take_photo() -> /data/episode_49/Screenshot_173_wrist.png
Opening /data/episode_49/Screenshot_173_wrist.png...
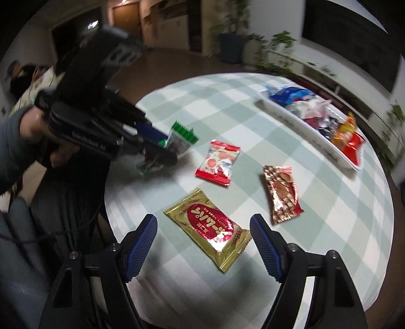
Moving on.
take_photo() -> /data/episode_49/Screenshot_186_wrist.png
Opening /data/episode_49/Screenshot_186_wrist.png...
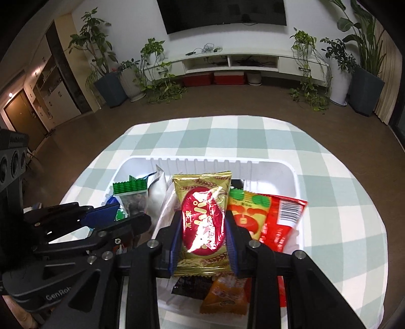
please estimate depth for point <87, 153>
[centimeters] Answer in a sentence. The depth of point <87, 153> is 144.5cm.
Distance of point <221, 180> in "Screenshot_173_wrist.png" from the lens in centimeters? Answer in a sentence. Measured from the camera, point <221, 180> in "Screenshot_173_wrist.png" is 19.0cm away.
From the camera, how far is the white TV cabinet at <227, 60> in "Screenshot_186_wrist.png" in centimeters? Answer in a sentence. By my estimate, the white TV cabinet at <227, 60> in "Screenshot_186_wrist.png" is 138.5cm from the camera.
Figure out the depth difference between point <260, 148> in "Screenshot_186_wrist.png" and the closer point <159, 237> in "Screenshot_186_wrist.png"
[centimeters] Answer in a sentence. How much farther point <260, 148> in "Screenshot_186_wrist.png" is than point <159, 237> in "Screenshot_186_wrist.png" from the camera: 17.4cm.
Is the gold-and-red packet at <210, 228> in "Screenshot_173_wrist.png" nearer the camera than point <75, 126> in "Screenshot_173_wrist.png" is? nope
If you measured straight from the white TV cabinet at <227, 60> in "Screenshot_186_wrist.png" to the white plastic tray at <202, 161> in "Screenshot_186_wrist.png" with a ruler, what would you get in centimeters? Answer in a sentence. A string stretched from the white TV cabinet at <227, 60> in "Screenshot_186_wrist.png" to the white plastic tray at <202, 161> in "Screenshot_186_wrist.png" would measure 174.3cm.
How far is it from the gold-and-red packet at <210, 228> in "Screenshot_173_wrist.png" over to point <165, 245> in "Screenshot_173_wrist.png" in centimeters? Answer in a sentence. The straight-line distance between the gold-and-red packet at <210, 228> in "Screenshot_173_wrist.png" and point <165, 245> in "Screenshot_173_wrist.png" is 5.1cm.
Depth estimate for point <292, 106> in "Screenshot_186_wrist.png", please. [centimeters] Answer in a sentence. The camera is separated from point <292, 106> in "Screenshot_186_wrist.png" by 123.2cm.
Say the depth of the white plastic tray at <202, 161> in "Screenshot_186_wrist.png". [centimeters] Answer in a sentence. The white plastic tray at <202, 161> in "Screenshot_186_wrist.png" lies at roughly 22.3cm from the camera.
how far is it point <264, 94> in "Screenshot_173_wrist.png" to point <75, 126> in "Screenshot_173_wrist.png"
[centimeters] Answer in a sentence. From point <264, 94> in "Screenshot_173_wrist.png" to point <75, 126> in "Screenshot_173_wrist.png" it is 35.6cm.
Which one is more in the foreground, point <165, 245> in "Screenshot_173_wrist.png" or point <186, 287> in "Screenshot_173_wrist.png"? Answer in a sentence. The nearer to the camera, of point <165, 245> in "Screenshot_173_wrist.png" and point <186, 287> in "Screenshot_173_wrist.png", is point <186, 287> in "Screenshot_173_wrist.png".
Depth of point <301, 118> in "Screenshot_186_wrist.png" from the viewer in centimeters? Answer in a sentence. The distance from the camera to point <301, 118> in "Screenshot_186_wrist.png" comes out to 110.2cm.
